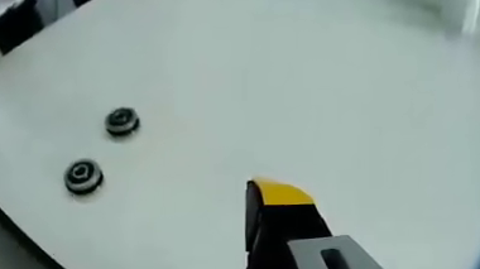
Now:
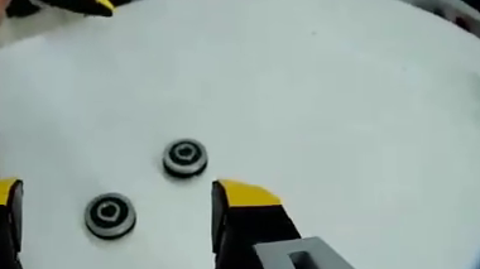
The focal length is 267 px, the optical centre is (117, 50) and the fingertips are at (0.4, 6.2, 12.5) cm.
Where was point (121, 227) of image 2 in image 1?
[93, 180]
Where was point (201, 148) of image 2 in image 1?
[131, 111]
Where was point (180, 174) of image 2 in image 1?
[120, 133]
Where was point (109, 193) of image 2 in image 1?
[78, 160]
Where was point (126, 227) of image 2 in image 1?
[96, 179]
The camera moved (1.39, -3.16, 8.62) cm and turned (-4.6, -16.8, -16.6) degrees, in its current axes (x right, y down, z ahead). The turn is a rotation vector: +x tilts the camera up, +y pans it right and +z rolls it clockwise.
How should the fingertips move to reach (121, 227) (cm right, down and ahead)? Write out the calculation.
Match in image 1: (93, 180)
Lens distortion: too large to triangulate
Depth by eye ≈ 17.7 cm
Right of the camera ≈ 0.4 cm
Down from the camera ≈ 13.9 cm
From the fingertips = (right, down, depth) - fingertips = (0.4, 13.9, 17.7) - (0.4, 6.2, 12.5) = (0.0, 7.7, 5.2) cm
Between the fingers? no
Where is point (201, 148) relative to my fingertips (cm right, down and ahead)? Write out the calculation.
Match in image 1: (131, 111)
Lens distortion: too large to triangulate
Depth by eye ≈ 23.4 cm
Right of the camera ≈ 8.0 cm
Down from the camera ≈ 9.3 cm
From the fingertips = (right, down, depth) - fingertips = (8.0, 9.3, 23.4) - (0.4, 6.2, 12.5) = (7.6, 3.1, 10.9) cm
Between the fingers? no
